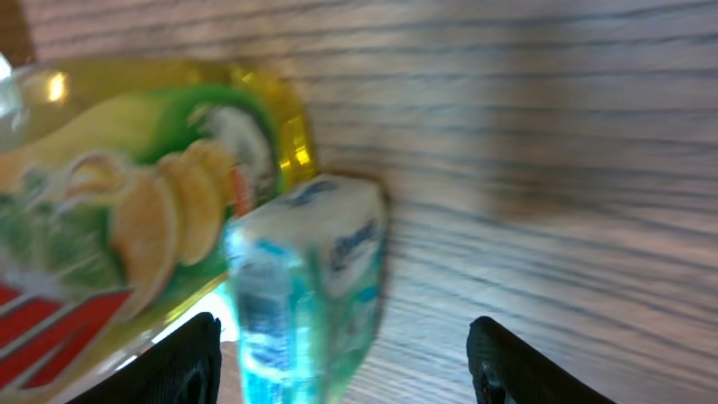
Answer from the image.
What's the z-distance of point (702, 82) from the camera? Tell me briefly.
Along the camera's viewing axis, point (702, 82) is 3.4 inches out.
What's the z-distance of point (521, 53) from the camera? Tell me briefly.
Along the camera's viewing axis, point (521, 53) is 3.9 inches out.
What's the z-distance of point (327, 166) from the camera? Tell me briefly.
Along the camera's viewing axis, point (327, 166) is 5.2 inches out.
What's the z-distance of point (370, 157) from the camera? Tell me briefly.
Along the camera's viewing axis, point (370, 157) is 4.9 inches out.
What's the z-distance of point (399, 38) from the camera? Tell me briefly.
Along the camera's viewing axis, point (399, 38) is 4.3 inches out.
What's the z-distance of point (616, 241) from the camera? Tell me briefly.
Along the camera's viewing axis, point (616, 241) is 4.2 inches out.
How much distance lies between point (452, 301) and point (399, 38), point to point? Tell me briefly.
In the real scene, point (452, 301) and point (399, 38) are separated by 3.6 inches, point to point.
